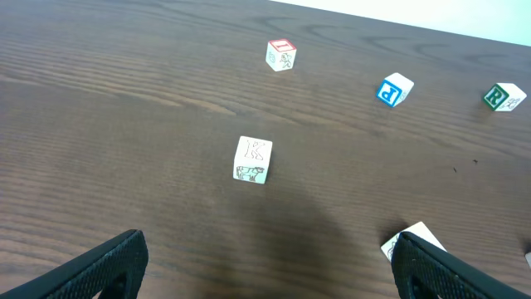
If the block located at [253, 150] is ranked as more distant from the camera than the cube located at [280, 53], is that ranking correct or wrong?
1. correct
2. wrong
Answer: 2
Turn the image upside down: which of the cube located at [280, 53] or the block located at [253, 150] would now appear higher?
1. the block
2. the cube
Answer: 1
